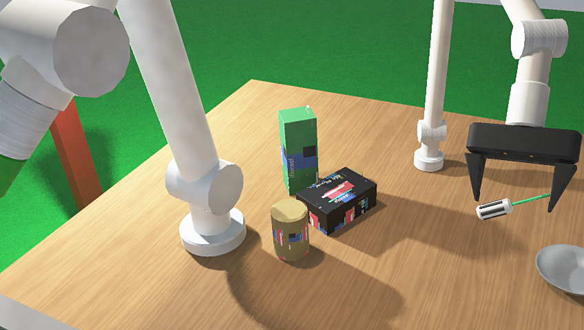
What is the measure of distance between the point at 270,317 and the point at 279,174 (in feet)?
1.522

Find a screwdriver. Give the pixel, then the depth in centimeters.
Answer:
(501, 207), 74.2 centimeters

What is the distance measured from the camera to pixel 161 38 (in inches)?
33.04

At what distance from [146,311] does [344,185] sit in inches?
19.48

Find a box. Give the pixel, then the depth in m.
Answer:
[338, 199], 1.149 m

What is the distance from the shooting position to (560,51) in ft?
2.464

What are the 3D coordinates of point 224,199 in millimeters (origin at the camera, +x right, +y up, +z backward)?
(-134, -70, -1064)

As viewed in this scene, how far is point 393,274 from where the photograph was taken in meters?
1.041

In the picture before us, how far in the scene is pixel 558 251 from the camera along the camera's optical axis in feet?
3.423

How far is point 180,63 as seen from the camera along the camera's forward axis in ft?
2.898

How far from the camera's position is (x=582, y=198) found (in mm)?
1206

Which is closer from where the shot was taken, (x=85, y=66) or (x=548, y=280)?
(x=85, y=66)

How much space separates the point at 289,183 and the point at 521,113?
2.041ft

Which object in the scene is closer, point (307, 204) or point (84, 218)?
point (307, 204)

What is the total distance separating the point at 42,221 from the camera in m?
2.533

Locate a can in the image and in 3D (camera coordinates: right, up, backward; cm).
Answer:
(290, 229), at (-0.3, -12.7, -103.7)

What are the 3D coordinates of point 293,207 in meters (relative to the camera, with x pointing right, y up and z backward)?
(0.003, -0.084, -1.058)

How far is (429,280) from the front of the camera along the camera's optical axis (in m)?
1.022

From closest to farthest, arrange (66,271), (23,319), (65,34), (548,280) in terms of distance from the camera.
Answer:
(23,319) → (65,34) → (548,280) → (66,271)

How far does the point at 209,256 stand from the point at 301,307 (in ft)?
0.788
